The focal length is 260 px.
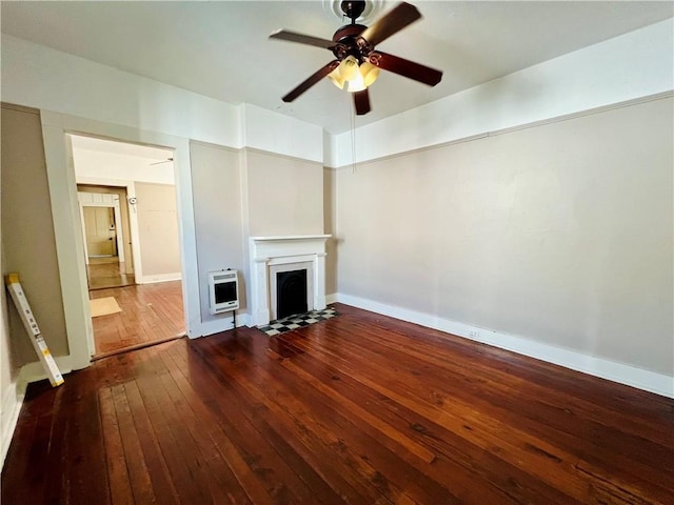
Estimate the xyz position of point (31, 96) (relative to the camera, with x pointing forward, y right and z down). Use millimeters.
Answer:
(2100, -2425, -1240)

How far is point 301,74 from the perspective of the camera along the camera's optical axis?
2.55 m

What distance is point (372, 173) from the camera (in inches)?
151

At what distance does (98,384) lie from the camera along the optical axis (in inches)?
85.8

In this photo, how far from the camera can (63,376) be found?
2.29m

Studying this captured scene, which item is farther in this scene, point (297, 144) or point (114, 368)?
point (297, 144)

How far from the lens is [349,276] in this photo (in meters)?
4.35

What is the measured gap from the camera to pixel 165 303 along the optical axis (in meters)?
4.39

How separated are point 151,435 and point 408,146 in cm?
369

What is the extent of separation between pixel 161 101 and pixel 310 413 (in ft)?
10.7

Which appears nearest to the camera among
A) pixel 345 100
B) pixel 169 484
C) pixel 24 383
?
pixel 169 484

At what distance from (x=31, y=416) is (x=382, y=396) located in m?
2.44

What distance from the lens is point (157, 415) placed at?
1829 millimetres

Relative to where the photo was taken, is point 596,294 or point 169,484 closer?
point 169,484

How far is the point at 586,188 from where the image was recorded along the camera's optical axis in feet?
7.42

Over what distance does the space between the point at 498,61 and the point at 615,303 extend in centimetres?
231

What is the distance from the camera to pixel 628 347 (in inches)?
84.7

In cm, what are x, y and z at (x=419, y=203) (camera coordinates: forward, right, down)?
(335, 105, -62)

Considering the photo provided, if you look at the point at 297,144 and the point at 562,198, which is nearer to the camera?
the point at 562,198

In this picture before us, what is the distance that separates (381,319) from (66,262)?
3.38m

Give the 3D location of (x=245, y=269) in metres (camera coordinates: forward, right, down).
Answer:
(3.48, -1.20, 0.23)

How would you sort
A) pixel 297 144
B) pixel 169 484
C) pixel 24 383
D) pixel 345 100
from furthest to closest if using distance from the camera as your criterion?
1. pixel 297 144
2. pixel 345 100
3. pixel 24 383
4. pixel 169 484

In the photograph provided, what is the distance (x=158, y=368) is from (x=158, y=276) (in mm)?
4493
